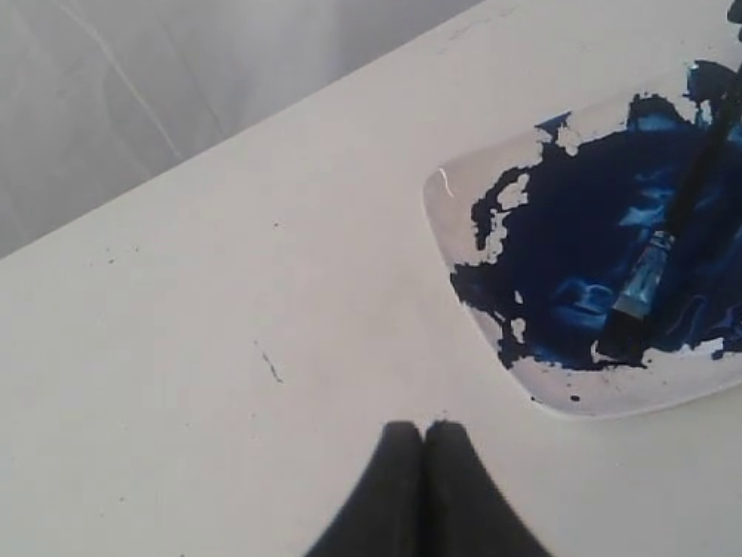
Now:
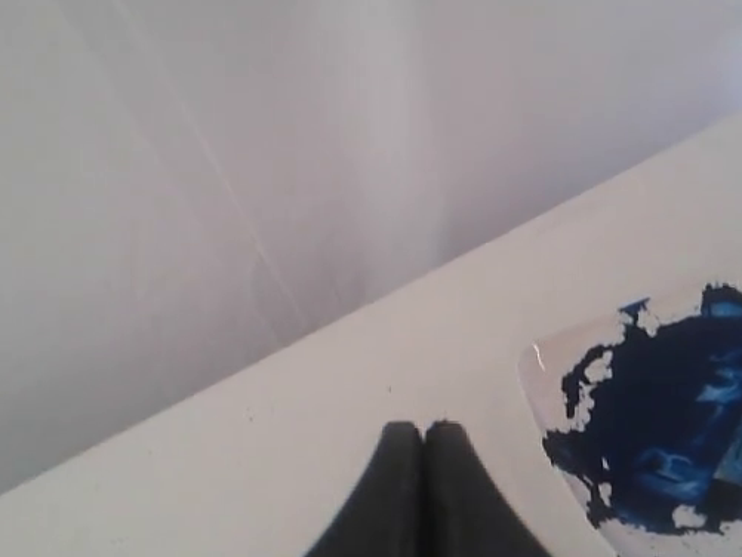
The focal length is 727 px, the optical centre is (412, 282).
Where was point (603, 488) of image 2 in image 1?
[516, 324]
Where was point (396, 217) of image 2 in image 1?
[278, 20]
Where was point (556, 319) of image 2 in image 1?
[465, 139]
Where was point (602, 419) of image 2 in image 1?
[515, 250]
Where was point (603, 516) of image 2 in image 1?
[516, 354]
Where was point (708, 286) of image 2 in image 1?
[636, 97]
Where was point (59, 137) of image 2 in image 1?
out of view
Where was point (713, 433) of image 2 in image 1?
[636, 260]
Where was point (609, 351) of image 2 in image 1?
[525, 174]
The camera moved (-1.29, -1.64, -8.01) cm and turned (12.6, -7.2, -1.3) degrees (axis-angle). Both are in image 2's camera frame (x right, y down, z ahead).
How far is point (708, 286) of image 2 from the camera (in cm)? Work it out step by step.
Match in image 1: (636, 97)
Lens distortion: small
Without the rotation = (636, 97) rotated by (-12.6, 7.2, 1.3) degrees = (735, 262)
Parallax in x = 735 - 708 = 27 px
Pixels from centre = 735 - 412 = 323 px
Depth = (focal length · move right - pixels from centre · move ahead) / parallax = (727 · (-1.29) - 323 · (-8.01)) / 27 = (-937.83 - (-2587.23)) / 27 = 1649.4 / 27 = 61.1 cm
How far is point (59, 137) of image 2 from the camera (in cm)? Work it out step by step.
Match in image 1: out of view, so can't triangulate
Depth by eye ≈ 61.6 cm
